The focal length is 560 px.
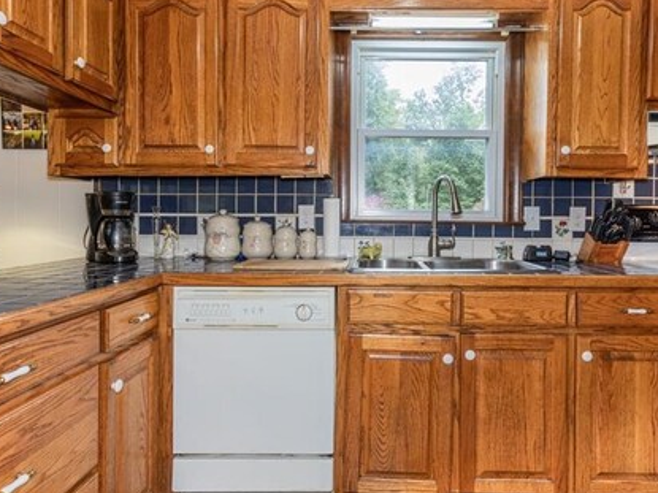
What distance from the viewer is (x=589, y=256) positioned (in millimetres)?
2448

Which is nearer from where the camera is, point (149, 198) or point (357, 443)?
point (357, 443)

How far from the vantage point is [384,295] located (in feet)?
6.81

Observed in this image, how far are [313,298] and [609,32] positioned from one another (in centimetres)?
163

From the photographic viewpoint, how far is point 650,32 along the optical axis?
2226 millimetres

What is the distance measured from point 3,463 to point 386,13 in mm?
2035

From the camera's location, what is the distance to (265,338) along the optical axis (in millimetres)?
2108

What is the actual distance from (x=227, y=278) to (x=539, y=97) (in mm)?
1531

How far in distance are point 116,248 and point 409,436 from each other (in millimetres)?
1410

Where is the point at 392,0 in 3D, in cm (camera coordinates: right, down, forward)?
(27, -103, 229)

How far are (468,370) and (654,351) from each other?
2.24 feet

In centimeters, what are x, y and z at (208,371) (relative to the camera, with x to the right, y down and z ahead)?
(-45, 47, 212)

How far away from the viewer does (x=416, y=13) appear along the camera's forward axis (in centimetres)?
230

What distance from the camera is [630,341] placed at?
6.60ft

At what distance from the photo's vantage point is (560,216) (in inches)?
104

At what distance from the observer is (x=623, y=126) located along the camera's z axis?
2249mm

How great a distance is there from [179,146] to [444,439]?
5.22 ft

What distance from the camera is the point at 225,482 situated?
2.13 m

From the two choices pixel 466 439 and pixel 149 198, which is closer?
pixel 466 439

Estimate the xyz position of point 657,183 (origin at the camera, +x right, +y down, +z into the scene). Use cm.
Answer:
(158, -31, 261)

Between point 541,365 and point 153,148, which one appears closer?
point 541,365
